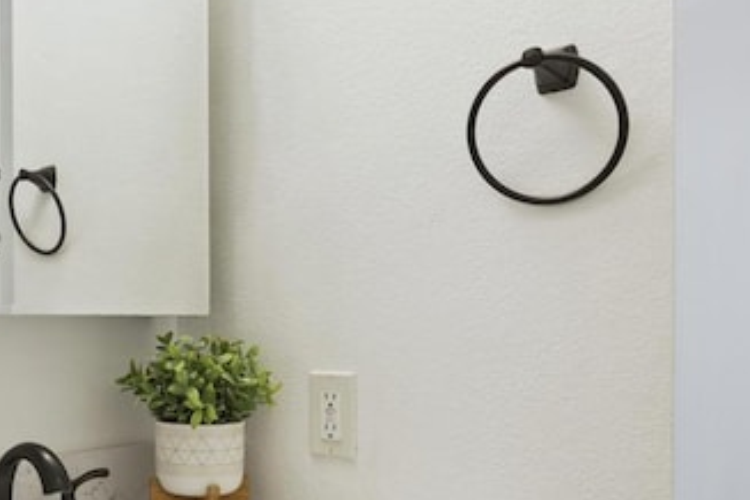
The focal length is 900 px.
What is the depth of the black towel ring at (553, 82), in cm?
103.7
